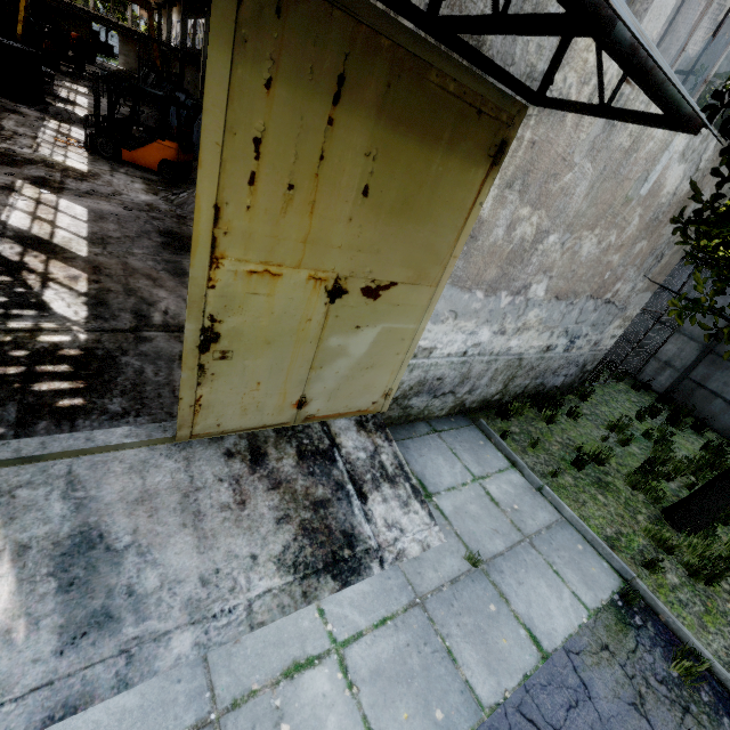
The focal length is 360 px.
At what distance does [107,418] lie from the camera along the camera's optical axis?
3859mm

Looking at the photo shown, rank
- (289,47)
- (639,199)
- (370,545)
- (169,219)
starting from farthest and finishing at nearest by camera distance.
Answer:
(169,219), (639,199), (370,545), (289,47)

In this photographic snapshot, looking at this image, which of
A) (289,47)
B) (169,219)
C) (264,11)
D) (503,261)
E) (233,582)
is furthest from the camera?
(169,219)

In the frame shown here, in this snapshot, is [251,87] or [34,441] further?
[34,441]

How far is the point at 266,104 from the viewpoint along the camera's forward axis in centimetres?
248

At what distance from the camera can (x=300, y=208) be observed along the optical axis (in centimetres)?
302

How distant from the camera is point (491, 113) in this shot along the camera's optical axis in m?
3.36

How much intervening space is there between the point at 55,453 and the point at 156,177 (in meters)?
11.7

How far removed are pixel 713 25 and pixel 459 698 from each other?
94.3 metres

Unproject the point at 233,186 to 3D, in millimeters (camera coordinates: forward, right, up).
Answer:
(2682, -968, 1311)

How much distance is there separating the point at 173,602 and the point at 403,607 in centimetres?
211

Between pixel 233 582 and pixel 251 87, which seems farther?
pixel 233 582

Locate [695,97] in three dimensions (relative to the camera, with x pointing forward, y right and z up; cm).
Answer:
(494, 447, 362)

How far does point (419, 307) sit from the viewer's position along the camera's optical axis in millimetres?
4477

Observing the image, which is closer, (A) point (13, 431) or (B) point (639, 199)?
(A) point (13, 431)

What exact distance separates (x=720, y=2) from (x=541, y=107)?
9093cm

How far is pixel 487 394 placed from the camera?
274 inches

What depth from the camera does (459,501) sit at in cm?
508

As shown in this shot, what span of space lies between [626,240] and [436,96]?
4.81 metres

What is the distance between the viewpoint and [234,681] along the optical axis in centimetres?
279

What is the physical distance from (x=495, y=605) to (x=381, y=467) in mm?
1943

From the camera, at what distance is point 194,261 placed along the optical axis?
2867 millimetres

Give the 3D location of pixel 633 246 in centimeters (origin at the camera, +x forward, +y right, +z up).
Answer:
(629, 463, 203)
